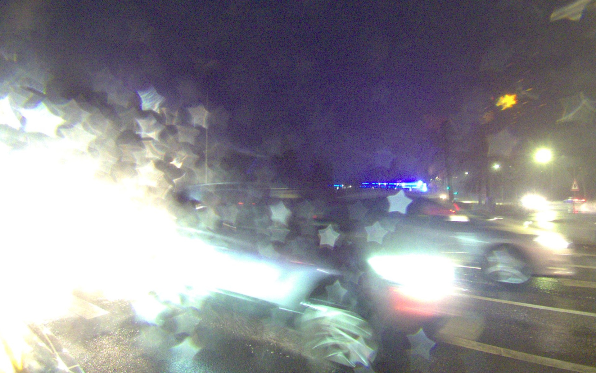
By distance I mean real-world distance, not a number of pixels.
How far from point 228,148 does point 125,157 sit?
1041 inches

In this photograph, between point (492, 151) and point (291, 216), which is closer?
point (291, 216)

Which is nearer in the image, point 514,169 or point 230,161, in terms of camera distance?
point 514,169

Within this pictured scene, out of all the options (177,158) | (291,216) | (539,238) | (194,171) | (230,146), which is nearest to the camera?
(291,216)

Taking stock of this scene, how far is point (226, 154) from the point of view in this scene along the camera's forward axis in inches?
1994

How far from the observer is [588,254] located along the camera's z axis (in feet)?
23.9

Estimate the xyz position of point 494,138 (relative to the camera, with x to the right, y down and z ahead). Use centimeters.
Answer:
(2175, -490, 3341)

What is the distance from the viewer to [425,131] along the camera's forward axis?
31.5 meters

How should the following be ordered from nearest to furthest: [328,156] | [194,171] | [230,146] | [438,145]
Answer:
[438,145], [328,156], [230,146], [194,171]

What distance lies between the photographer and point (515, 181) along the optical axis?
32378 millimetres

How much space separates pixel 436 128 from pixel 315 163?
627 inches

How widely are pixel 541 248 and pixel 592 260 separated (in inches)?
131

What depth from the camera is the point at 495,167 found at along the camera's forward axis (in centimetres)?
3313

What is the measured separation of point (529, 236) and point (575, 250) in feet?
18.4

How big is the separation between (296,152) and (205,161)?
85.6 feet

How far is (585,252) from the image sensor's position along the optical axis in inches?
294

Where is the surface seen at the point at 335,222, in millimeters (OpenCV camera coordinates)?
(507, 427, 3737)

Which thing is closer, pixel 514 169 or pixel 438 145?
pixel 438 145

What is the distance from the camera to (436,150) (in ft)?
103

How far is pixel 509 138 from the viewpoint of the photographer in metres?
34.3

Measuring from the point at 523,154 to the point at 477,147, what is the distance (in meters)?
7.57

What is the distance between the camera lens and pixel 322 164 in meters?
42.0

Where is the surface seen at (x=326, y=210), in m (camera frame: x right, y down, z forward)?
(0.44, 0.32, 4.06)
